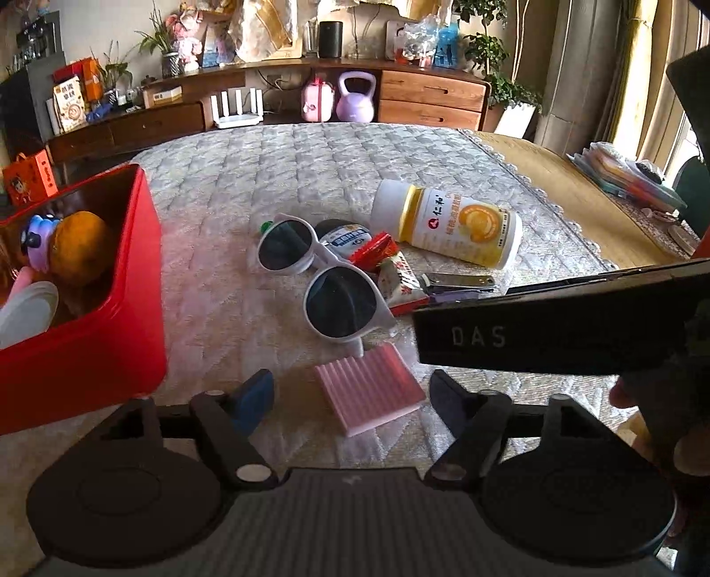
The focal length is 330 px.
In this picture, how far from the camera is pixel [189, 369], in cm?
16.5 centimeters
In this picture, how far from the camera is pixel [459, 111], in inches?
53.0 inches
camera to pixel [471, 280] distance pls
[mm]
218 millimeters
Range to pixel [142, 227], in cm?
18.6 centimeters
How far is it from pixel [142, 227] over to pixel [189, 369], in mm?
101 millimeters
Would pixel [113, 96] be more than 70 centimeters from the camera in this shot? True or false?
True
